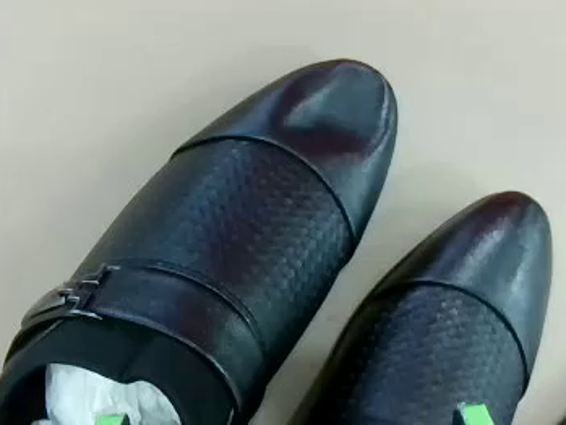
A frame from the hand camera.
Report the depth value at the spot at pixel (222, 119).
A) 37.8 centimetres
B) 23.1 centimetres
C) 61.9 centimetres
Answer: B
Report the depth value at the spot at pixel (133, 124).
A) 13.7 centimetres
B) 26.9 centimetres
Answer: B
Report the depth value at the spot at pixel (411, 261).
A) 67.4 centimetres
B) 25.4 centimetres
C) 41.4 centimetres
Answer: B
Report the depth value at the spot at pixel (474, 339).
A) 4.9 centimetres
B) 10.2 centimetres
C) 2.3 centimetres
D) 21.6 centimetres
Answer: D
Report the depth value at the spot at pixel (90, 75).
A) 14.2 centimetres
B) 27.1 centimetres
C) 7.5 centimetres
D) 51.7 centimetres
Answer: B
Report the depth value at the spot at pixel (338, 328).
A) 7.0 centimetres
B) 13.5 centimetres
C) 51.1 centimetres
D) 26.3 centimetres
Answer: D
